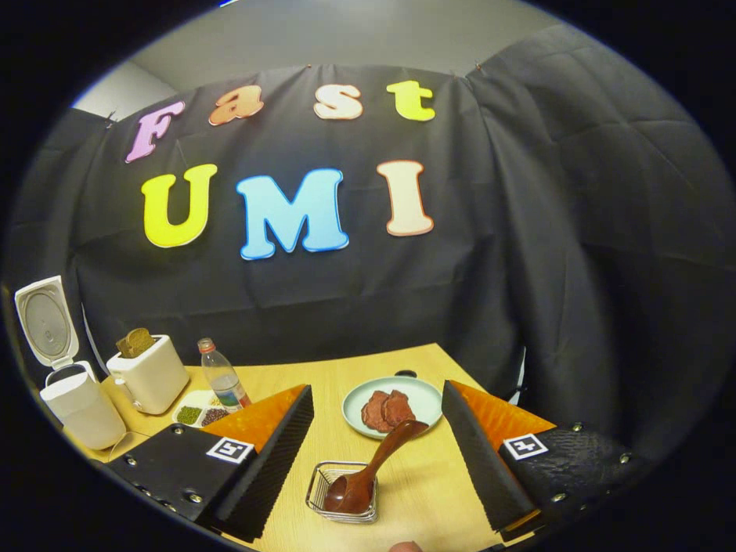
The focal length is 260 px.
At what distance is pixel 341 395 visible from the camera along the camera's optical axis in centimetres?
50.7

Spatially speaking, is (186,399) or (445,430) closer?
(445,430)

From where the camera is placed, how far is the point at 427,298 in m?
0.83

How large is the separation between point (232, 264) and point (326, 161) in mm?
487

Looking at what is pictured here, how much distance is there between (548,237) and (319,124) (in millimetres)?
875

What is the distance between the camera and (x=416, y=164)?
79.2cm

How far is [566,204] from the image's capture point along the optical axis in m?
0.54

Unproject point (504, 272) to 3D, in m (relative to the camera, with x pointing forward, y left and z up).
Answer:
(0.750, -0.453, 0.017)

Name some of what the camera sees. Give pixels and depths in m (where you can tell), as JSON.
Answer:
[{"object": "small bottle", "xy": [221, 379], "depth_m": 0.358}, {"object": "wire chopstick holder", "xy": [324, 506]}, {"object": "pale green plate", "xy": [421, 398], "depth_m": 0.444}, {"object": "cooker", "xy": [81, 406]}, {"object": "toaster", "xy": [151, 371]}, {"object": "dark wooden spoon", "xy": [374, 465]}]

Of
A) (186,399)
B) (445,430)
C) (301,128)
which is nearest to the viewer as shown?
(445,430)

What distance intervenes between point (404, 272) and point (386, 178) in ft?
1.19

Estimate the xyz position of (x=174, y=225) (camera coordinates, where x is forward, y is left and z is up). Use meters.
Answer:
(0.663, 0.673, 0.204)

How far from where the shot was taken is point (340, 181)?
0.76 m

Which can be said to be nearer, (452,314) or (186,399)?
(186,399)

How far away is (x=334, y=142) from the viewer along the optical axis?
2.459 feet

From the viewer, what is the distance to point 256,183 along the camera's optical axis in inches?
28.22

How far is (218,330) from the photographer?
0.73m

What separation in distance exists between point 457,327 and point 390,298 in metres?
0.27
